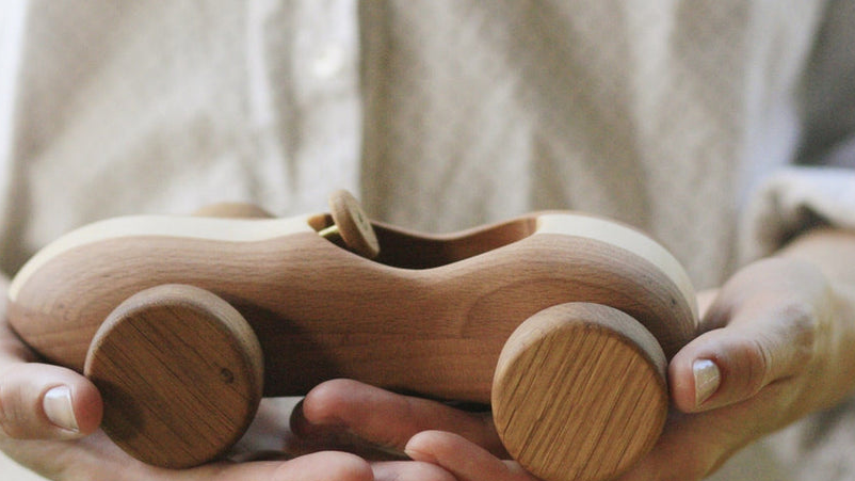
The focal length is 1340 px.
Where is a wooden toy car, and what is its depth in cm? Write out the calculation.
Location: (365, 323)
Opposite edges: (10, 313), (687, 340)
Size in the image = sqrt((687 - 10)**2 + (340 - 313)**2) = 678 px
Actual size ~ 18.0 cm
Distance = focal length * actual size / size in the image = 1340 * 18.0 / 678 = 35.6 cm
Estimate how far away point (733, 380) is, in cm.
32.4
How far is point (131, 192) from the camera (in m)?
0.447
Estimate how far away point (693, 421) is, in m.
0.358
